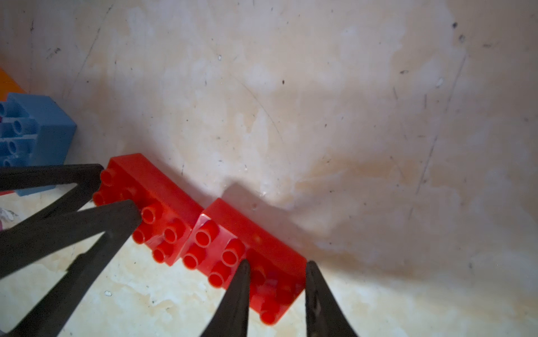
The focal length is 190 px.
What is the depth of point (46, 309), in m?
0.083
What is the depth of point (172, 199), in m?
0.115
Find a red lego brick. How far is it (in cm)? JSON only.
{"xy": [131, 179], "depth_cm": 11.0}
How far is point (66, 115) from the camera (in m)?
0.137
